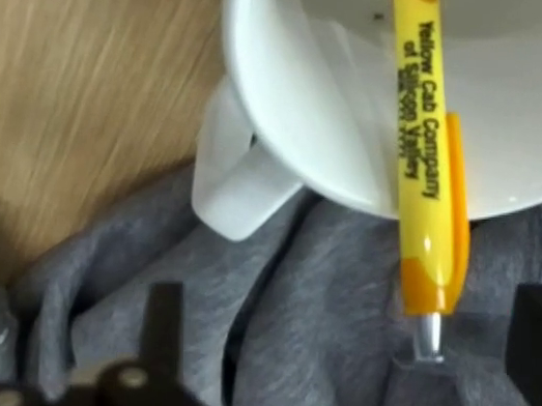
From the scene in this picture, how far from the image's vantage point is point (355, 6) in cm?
22.1

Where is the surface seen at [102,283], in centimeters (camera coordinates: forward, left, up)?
(25.1, 5.7, -2.7)

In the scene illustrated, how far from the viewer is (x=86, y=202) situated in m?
0.27

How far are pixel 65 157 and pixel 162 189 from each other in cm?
3.7

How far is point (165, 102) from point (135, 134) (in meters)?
0.02

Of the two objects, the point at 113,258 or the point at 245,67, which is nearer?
the point at 245,67

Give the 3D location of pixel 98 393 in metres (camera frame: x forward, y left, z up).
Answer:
(0.115, 0.027, -0.029)

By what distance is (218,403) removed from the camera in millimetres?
229

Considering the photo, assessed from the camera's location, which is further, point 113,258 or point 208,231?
point 113,258

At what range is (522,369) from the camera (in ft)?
0.53

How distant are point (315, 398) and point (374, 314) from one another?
1.24 inches

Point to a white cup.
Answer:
(533,98)

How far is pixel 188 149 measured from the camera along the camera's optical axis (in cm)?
25.5

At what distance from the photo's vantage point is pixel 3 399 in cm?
10.8

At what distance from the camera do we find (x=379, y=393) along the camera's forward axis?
0.25 meters

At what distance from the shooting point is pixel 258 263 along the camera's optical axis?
222mm

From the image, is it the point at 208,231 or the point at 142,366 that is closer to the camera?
the point at 142,366

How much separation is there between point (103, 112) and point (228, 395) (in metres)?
0.10
